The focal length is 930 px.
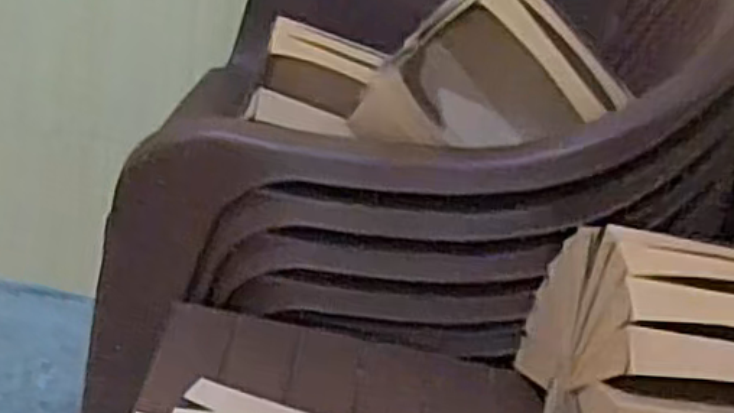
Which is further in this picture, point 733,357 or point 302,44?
point 302,44

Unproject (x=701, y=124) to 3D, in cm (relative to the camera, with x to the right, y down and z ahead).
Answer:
(27.1, -6.5, 78.0)

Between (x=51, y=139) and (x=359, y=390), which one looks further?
(x=51, y=139)

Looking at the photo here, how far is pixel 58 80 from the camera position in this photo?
4.958ft

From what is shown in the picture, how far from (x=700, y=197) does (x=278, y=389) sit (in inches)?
15.38

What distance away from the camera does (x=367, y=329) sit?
833 millimetres

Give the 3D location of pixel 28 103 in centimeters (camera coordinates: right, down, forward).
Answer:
(-56.7, -17.3, 154.0)

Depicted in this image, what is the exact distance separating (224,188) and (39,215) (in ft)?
3.099

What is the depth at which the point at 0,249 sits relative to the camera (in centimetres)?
163.4

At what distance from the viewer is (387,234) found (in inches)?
31.70

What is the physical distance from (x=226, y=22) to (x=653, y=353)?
938 mm

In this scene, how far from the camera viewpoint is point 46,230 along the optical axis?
5.355 feet

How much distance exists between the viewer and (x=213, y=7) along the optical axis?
4.477ft

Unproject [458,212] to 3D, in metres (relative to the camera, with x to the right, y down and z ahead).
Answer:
(0.077, 0.006, 0.798)

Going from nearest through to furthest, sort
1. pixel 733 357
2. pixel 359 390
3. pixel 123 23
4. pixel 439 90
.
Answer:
pixel 733 357 → pixel 359 390 → pixel 439 90 → pixel 123 23

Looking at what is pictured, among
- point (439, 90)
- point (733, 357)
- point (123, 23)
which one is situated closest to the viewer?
point (733, 357)

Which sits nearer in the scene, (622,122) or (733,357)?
(733,357)

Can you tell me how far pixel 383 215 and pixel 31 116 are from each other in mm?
958

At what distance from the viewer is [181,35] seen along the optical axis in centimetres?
140.6

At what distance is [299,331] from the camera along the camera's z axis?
82.9 cm

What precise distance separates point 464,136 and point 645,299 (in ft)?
1.069

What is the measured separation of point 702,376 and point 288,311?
36.7 cm

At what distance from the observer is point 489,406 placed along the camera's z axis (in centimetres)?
77.1
